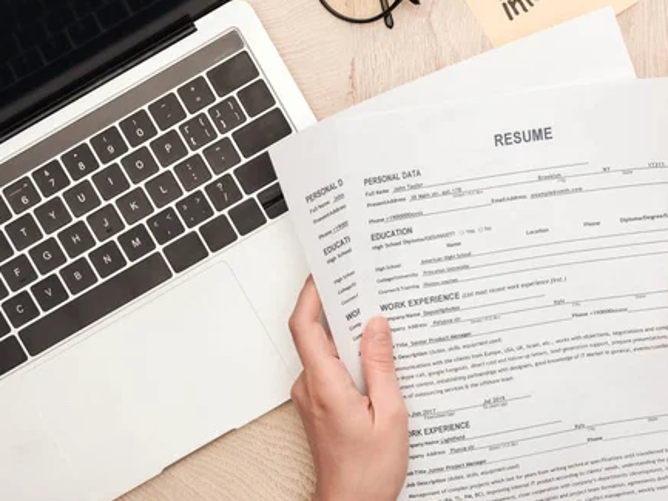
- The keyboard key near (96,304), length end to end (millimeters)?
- 92 mm.
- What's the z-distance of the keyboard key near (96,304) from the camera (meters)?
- 0.725 m.
